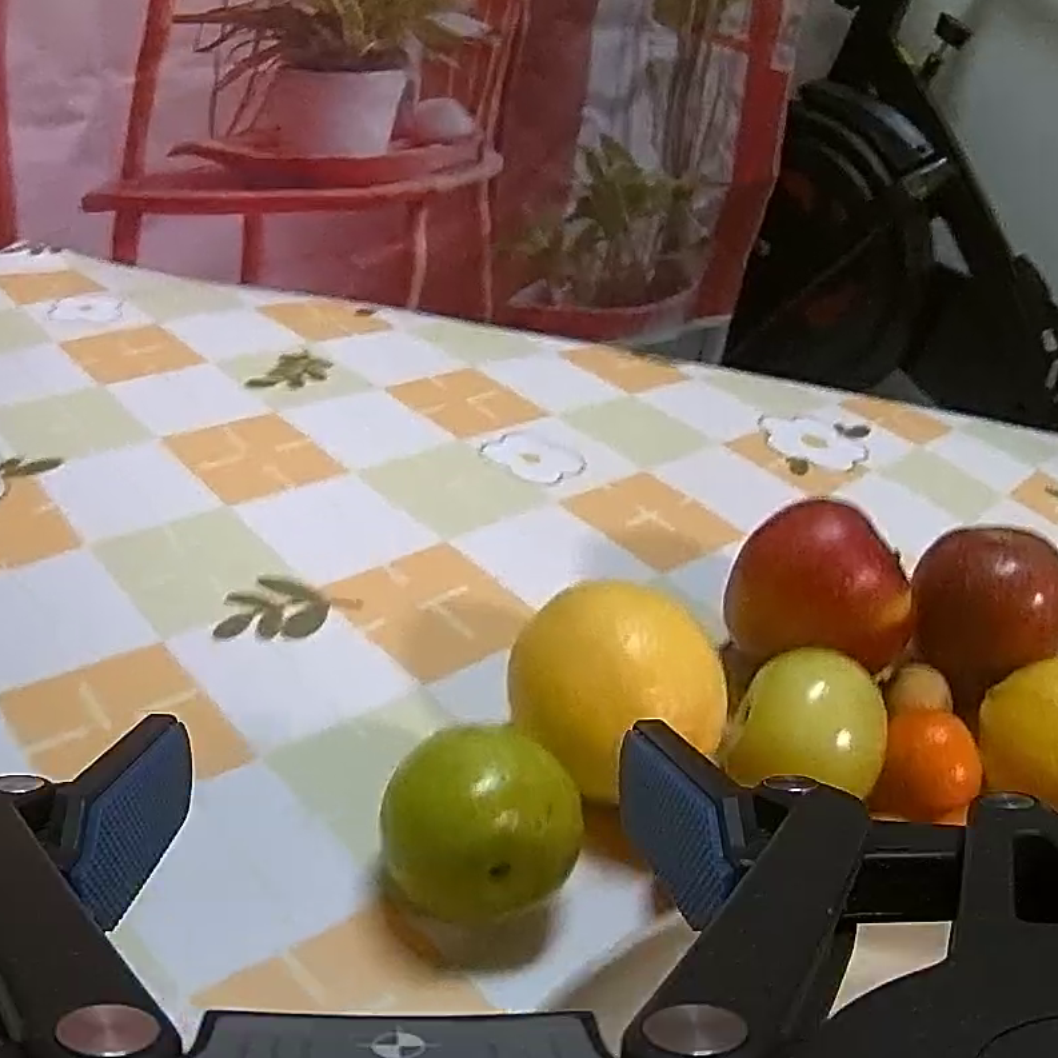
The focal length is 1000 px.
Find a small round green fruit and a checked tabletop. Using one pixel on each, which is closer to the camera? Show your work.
Small round green fruit: at (482, 822), depth ≈ 20.1 cm
Checked tabletop: at (102, 562), depth ≈ 32.1 cm
Depths: 20.1 < 32.1
Closer to the camera: small round green fruit
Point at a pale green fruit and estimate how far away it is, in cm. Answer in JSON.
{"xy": [809, 722], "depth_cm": 23.5}
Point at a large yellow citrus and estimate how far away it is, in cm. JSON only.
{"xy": [615, 669], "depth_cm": 23.4}
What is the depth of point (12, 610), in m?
0.294
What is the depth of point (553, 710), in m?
0.236
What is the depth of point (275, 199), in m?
0.879
